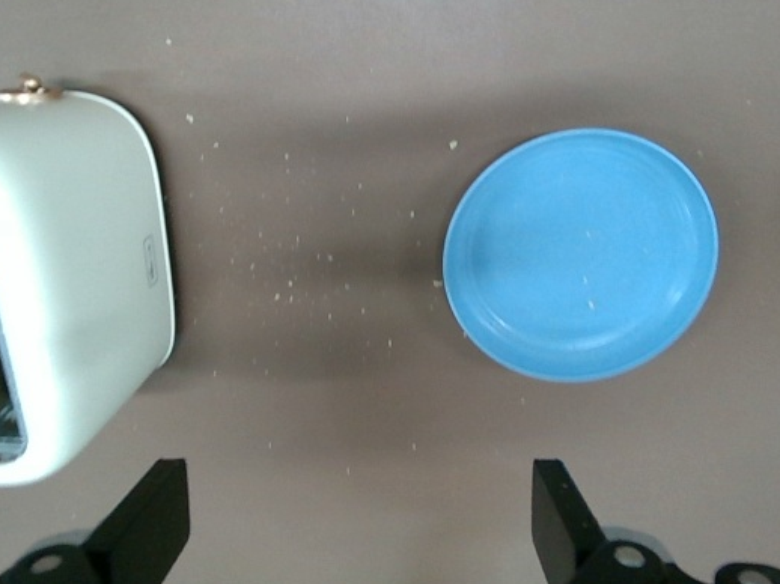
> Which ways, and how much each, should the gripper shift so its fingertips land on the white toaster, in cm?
18.8 cm to the left / 3.4 cm up / 16.8 cm forward
